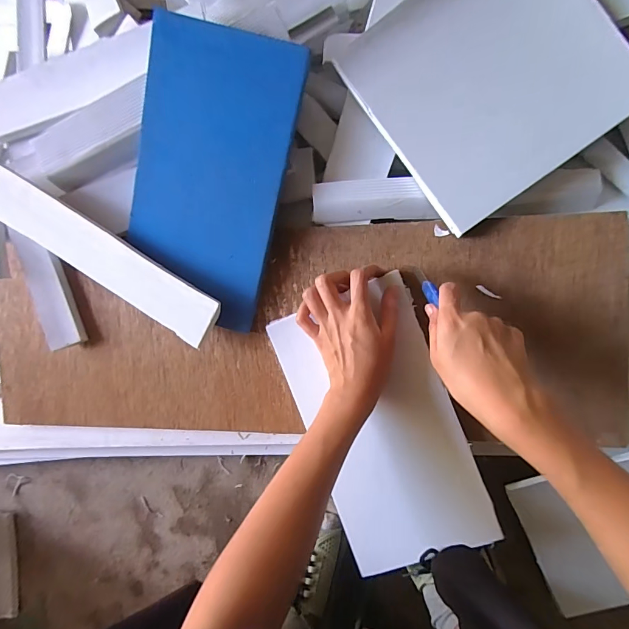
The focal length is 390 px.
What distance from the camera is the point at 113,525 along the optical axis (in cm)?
56.9

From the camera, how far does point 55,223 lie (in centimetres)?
44.2

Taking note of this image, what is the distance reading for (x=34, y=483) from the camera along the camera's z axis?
0.60 metres

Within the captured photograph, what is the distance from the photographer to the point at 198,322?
0.41 m

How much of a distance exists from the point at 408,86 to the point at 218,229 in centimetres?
24.0

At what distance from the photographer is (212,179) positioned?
413mm

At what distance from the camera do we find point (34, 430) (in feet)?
1.66

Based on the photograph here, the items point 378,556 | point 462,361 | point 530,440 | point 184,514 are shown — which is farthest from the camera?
point 184,514

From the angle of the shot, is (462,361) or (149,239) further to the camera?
(149,239)

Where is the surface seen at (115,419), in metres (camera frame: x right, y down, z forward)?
(-0.236, 0.125, 0.476)

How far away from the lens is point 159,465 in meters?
0.56

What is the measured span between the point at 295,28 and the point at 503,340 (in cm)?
37.2

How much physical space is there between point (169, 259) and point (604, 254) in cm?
43.4

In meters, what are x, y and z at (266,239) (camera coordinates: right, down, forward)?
(-0.050, -0.077, 0.413)

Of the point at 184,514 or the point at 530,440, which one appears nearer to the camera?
the point at 530,440

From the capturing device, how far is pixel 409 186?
15.66 inches

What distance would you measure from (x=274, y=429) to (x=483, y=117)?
393 millimetres

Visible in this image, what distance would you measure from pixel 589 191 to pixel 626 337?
0.490 ft

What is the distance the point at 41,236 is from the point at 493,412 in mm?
494

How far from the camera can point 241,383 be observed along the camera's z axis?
0.45 m

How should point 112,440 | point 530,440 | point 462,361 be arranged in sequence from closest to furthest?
1. point 530,440
2. point 462,361
3. point 112,440

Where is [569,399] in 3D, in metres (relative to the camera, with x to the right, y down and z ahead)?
(0.247, 0.083, 0.370)
